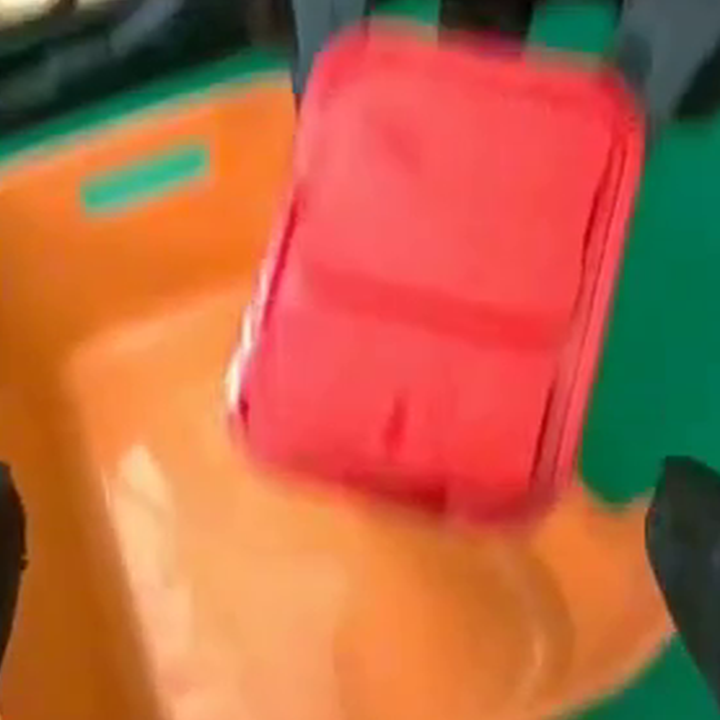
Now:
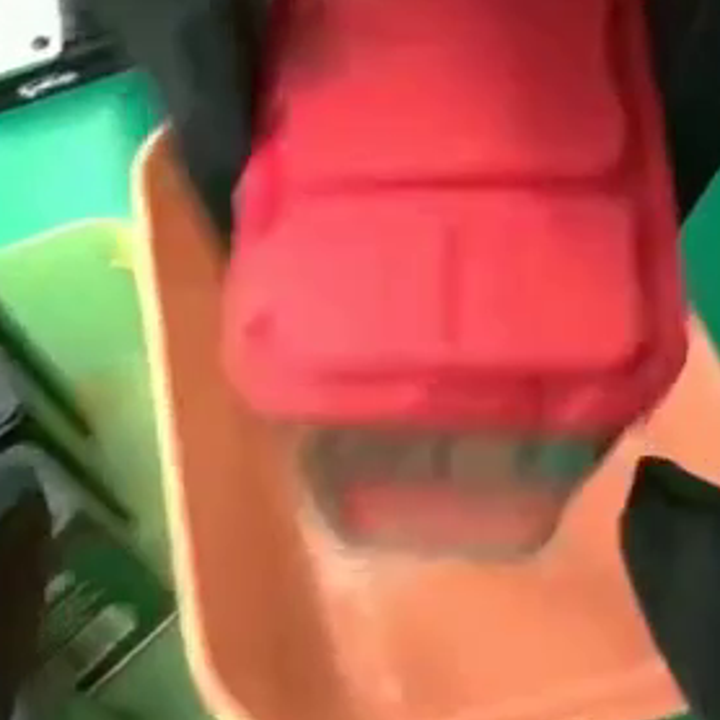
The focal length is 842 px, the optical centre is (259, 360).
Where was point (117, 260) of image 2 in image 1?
out of view
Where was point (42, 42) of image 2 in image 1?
out of view
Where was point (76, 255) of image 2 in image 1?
out of view
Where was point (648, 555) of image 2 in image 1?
on the gripper
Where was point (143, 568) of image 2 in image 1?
out of view
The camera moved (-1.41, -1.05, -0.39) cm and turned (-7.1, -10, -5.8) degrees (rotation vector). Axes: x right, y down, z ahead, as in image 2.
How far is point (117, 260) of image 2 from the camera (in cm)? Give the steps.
Same point in image 1: out of view, so can't triangulate
Estimated depth ≈ 27.9 cm
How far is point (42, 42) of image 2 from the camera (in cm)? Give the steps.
Same point in image 1: out of view, so can't triangulate
Estimated depth ≈ 41.9 cm
